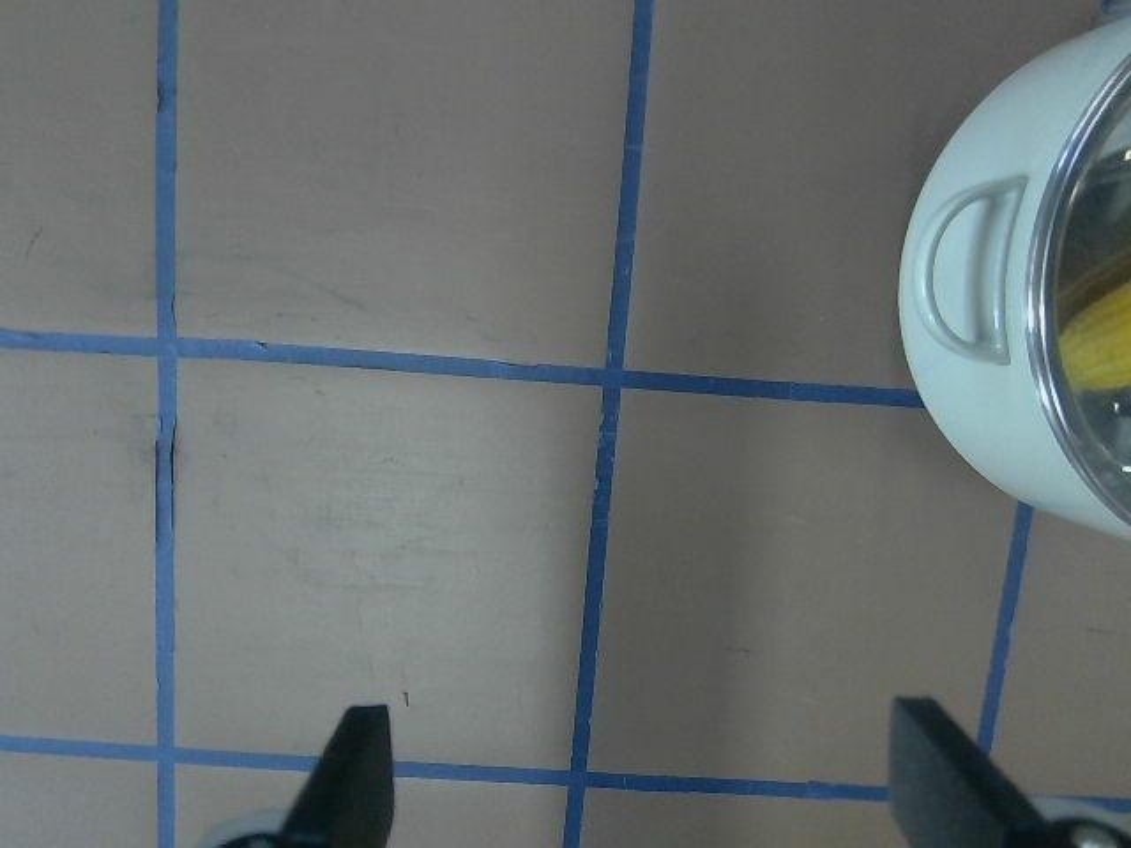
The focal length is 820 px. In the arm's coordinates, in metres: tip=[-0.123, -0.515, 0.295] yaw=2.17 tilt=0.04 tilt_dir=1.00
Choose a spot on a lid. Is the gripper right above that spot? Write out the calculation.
Lid: at (1082, 246)
Spot straight below the gripper: (584, 455)
Offset right in the image: about 0.249 m
Offset up in the image: about 0.109 m
Image right, in the arm's axes = (cos(yaw), sin(yaw)) = (cos(2.17), sin(2.17)) = (-0.564, 0.826)
Image up, in the arm's axes = (-sin(yaw), cos(yaw)) = (-0.826, -0.564)
Move = offset right * image right + offset up * image up = 0.249 * (-0.564, 0.826) + 0.109 * (-0.826, -0.564) = (-0.230, 0.144) m
New position = tip + move = (-0.123, -0.515) + (-0.230, 0.144) = (-0.353, -0.371) m
Length of the move = sqrt((-0.230)^2 + 0.144^2) = 0.271 m
Lined up (within 0.02 m)? 0.271 >= 0.02, so no
